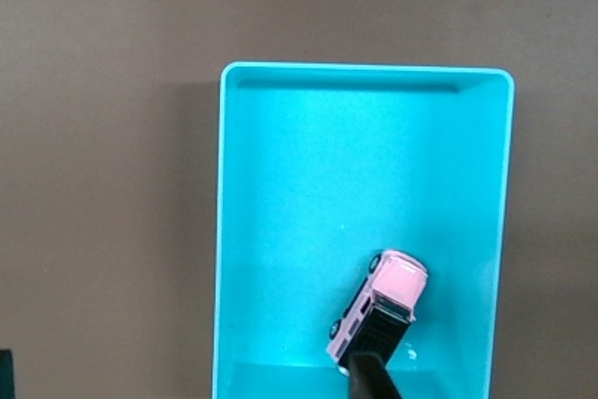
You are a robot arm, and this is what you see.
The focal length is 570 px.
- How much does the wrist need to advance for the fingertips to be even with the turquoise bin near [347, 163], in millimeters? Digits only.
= 415
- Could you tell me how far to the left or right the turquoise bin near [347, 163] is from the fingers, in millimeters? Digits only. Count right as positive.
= +138
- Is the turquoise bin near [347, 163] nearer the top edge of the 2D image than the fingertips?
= yes
